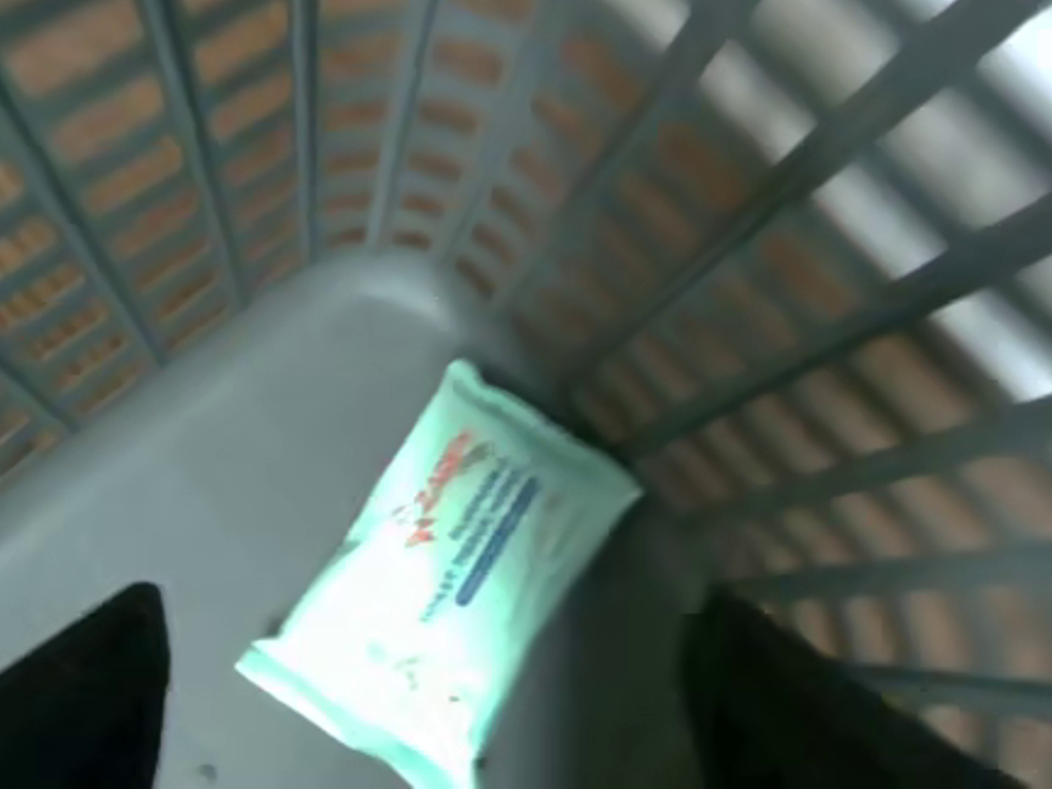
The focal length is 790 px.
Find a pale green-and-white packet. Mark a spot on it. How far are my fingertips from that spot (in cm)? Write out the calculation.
Where the fingertips would meet: pixel (413, 632), depth ≈ 9.5 cm
Pale green-and-white packet: pixel (444, 568), depth ≈ 25.9 cm
Forward = object depth - fingertip depth = 25.9 - 9.5 = 16.4 cm
Right of the fingertips ≈ 0.8 cm
Down from the fingertips ≈ 3.7 cm
Total distance = sqrt(forward^2 + right^2 + down^2) = sqrt(16.4^2 + 0.8^2 + 3.7^2) = 16.8 cm
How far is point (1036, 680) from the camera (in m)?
0.184
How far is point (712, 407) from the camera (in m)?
0.238
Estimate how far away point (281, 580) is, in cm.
27.3
